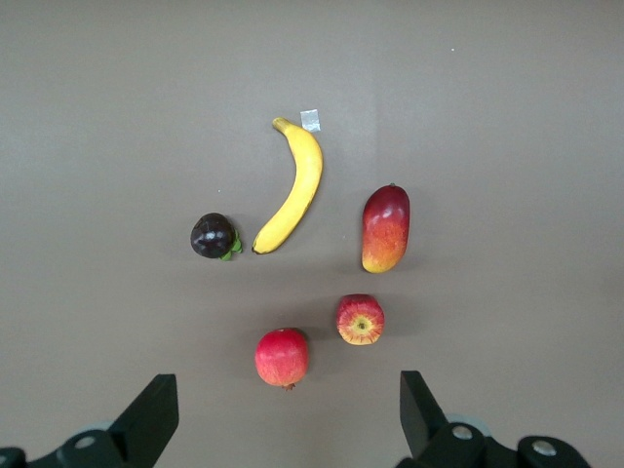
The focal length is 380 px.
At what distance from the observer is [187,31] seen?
51.6cm

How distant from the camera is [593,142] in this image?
1.720ft

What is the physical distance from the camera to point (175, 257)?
0.564 m

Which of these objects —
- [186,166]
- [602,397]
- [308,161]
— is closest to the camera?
[308,161]

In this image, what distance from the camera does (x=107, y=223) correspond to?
55.9 centimetres

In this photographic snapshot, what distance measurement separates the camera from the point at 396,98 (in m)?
0.523

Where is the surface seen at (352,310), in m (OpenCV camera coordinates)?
(0.051, 0.098, 0.511)

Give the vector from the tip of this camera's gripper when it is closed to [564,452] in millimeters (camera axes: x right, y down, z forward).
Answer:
(72, -9, -71)

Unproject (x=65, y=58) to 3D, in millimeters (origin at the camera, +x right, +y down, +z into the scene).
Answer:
(-349, -251, 525)

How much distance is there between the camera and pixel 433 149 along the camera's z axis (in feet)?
1.746

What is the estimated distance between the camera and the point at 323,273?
0.562 metres

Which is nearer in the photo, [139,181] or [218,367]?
[139,181]

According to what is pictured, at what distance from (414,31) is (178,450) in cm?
73.1

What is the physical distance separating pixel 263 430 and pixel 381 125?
0.504 metres

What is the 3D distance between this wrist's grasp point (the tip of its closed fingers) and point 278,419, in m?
0.493

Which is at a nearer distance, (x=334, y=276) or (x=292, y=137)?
(x=292, y=137)

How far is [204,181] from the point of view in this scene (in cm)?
54.6

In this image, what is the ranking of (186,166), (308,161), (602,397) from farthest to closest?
(602,397) → (186,166) → (308,161)

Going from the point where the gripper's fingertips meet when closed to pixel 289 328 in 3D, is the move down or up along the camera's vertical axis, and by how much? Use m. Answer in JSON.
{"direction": "down", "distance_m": 0.075}

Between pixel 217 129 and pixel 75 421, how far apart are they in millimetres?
524

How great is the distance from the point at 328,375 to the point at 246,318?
155mm

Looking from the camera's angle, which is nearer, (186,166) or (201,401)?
(186,166)

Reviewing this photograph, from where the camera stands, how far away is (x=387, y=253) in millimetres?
503

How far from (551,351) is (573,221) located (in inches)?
7.83

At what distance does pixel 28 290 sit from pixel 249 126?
42.4 cm

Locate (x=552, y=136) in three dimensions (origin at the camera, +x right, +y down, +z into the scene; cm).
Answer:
(33.2, -14.2, 52.5)

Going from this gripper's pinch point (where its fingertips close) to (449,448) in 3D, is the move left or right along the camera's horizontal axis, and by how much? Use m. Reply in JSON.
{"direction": "right", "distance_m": 0.046}
